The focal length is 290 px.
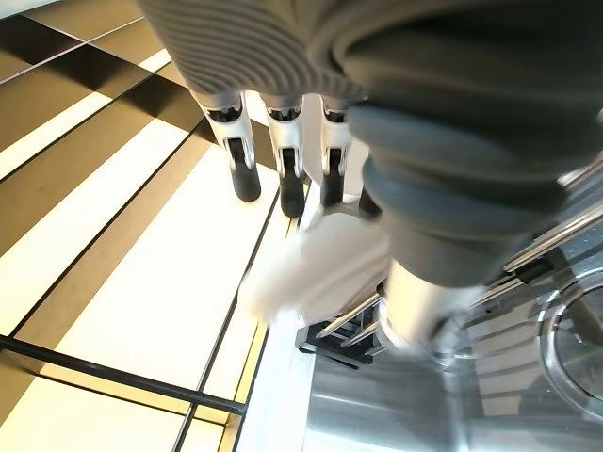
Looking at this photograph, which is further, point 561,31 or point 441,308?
point 441,308

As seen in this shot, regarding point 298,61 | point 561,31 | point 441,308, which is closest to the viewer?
point 561,31

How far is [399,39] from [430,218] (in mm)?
34

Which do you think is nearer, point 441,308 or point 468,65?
point 468,65

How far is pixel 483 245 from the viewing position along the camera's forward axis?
0.223 feet

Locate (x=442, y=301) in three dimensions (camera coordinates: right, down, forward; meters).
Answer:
(0.040, 0.017, 0.087)

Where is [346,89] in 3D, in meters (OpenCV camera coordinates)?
(0.008, -0.034, 0.066)

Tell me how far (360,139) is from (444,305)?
56 mm

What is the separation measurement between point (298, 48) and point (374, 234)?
0.10m

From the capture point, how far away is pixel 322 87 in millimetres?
71

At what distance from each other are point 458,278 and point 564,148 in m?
0.04

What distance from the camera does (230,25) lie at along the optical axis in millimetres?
61

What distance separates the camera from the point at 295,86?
74 mm

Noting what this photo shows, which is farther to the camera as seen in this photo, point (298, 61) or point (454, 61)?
point (298, 61)

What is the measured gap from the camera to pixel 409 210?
0.215 feet

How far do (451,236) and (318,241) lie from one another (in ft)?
0.33

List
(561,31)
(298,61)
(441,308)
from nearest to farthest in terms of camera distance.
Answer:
(561,31), (298,61), (441,308)

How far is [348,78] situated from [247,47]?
2.4cm

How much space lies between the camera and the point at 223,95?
89mm

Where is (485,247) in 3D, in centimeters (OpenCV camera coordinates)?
(4.1, 0.1, 6.8)

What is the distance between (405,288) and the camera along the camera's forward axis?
0.300 ft

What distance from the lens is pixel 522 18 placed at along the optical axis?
0.133ft

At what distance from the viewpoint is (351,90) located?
0.208 ft
